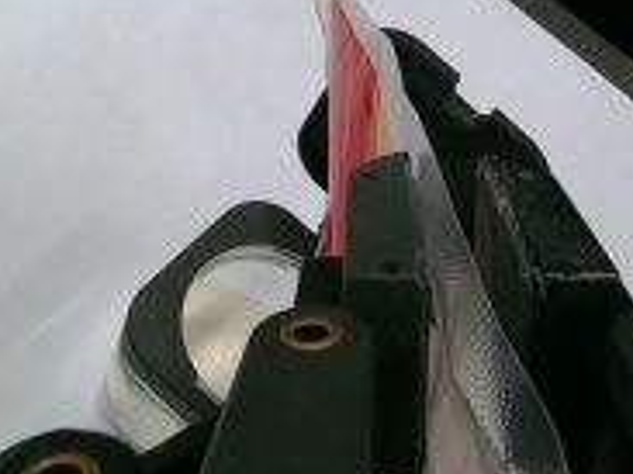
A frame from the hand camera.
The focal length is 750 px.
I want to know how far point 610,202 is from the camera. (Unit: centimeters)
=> 43 cm.
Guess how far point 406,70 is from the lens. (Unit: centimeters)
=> 21 cm.
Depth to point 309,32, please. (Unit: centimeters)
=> 41 cm.
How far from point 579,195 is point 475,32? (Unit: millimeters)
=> 120 mm.
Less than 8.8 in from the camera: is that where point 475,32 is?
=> Nope.
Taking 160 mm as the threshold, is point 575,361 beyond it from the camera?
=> Nope.
